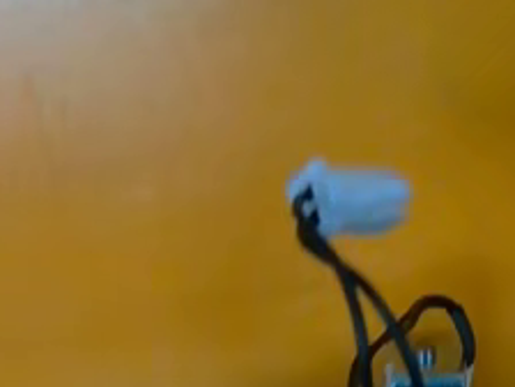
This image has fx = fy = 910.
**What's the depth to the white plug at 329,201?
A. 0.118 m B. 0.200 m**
A

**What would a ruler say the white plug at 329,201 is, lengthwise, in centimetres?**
1.5 cm

